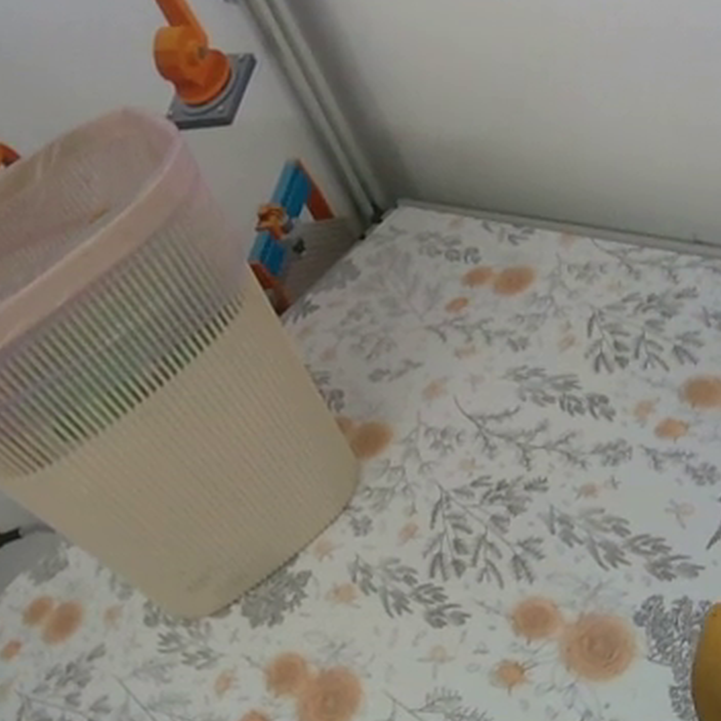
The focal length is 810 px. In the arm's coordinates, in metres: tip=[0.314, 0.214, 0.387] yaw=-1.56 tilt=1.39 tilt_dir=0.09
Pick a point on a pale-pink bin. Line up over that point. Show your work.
Pale-pink bin: at (144, 459)
Spot straight below the gripper: below the image
Offset right in the image ≈ -0.228 m
Offset up in the image ≈ 0.313 m
Image right, in the arm's axes = (cos(yaw), sin(yaw)) = (cos(-1.56), sin(-1.56)) = (0.011, -1.000)
Image up, in the arm's axes = (-sin(yaw), cos(yaw)) = (1.000, 0.011)
Move = offset right × image right + offset up × image up = -0.228 × (0.011, -1.000) + 0.313 × (1.000, 0.011) = (0.310, 0.231) m
Target = tip + move = (0.314, 0.214) + (0.310, 0.231) = (0.624, 0.445) m
Distance to move = √(0.310² + 0.231²) = 0.387 m
Already lined up (within 0.02 m)? 0.387 ≥ 0.02, so no
